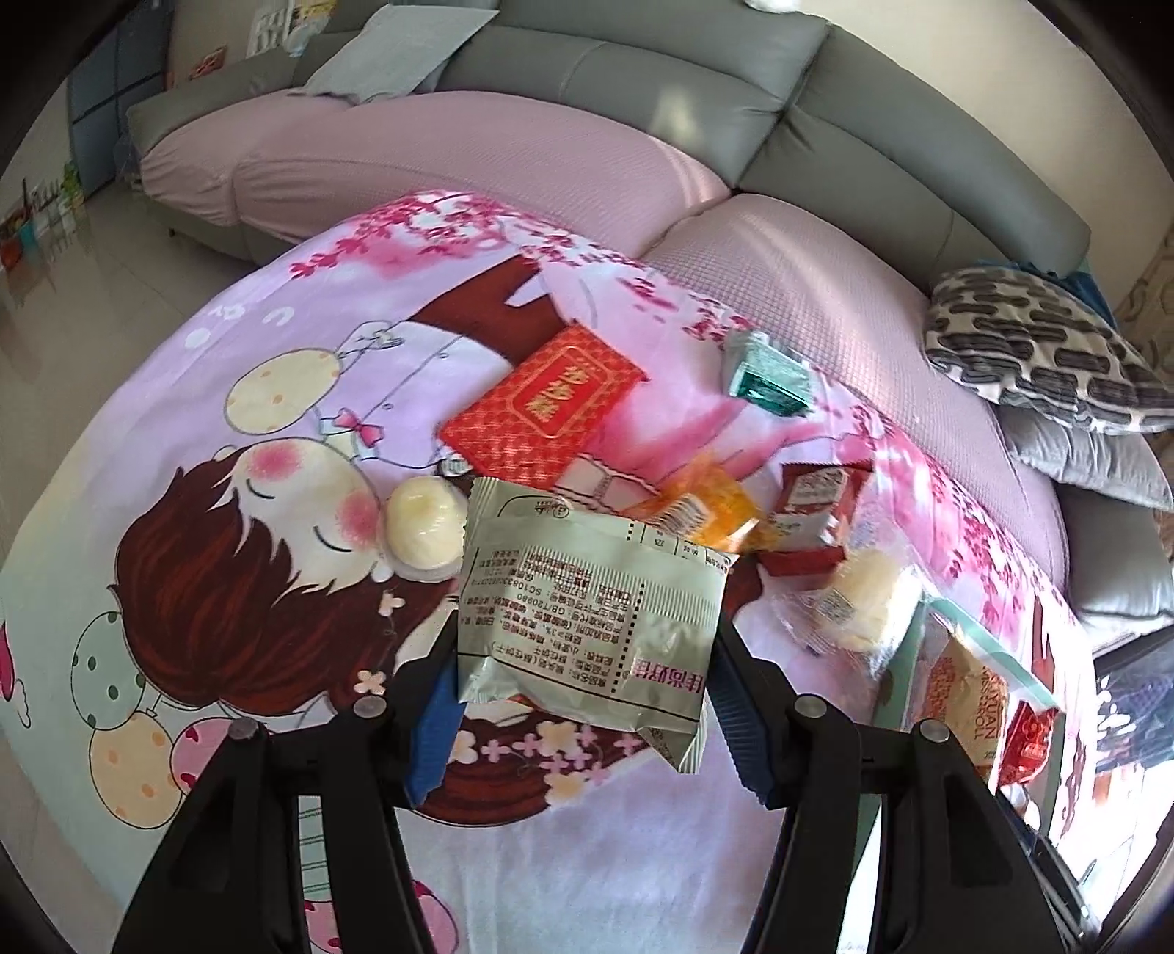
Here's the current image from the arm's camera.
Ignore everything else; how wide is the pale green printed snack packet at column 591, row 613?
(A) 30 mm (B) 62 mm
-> (B) 62 mm
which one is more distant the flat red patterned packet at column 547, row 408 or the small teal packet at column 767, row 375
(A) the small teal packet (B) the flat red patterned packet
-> (A) the small teal packet
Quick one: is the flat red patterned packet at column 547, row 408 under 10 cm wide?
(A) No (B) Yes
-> (B) Yes
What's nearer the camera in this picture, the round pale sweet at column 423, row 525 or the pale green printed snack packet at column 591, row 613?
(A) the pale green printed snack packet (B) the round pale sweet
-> (A) the pale green printed snack packet
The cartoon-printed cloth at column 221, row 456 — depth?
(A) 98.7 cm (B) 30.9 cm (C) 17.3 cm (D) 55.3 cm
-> (C) 17.3 cm
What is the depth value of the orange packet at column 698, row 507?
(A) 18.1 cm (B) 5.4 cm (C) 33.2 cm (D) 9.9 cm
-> (A) 18.1 cm
